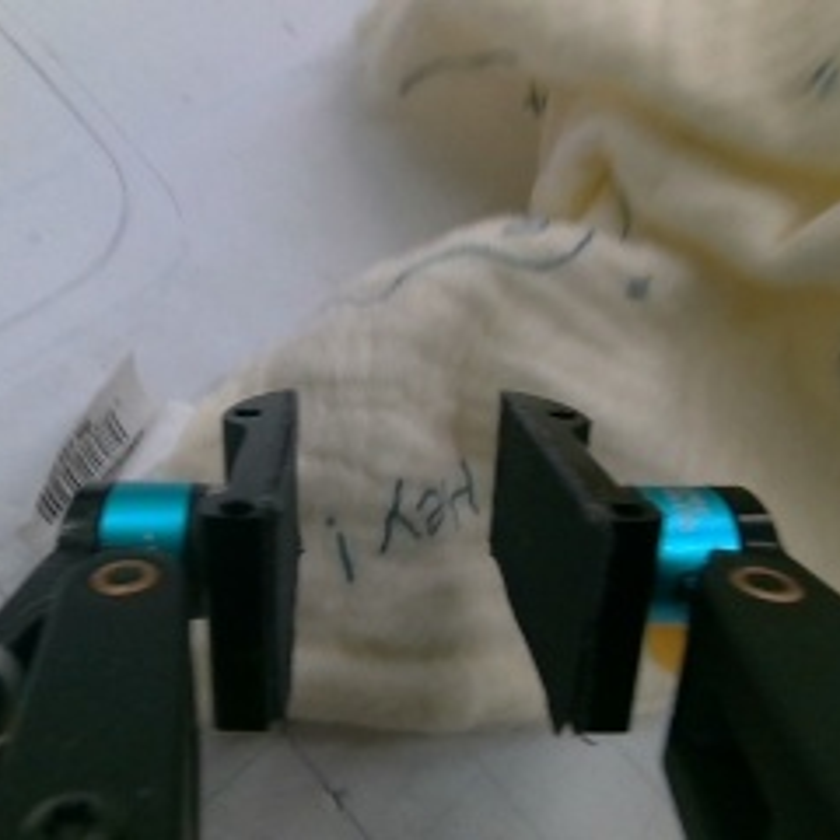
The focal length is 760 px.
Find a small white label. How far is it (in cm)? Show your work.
Pixel: (120, 411)
Edges: (49, 524), (139, 382)
Size in the image = sqrt((139 - 49)^2 + (524 - 382)^2) = 168 px
True size ≈ 2.8 cm
Distance from the camera = focal length * true size / size in the image = 760 * 2.8 / 168 = 12.7 cm
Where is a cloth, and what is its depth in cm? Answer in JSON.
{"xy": [771, 285], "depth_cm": 12.3}
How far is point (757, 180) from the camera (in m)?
0.127
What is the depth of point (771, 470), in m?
0.122
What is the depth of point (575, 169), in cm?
13.9
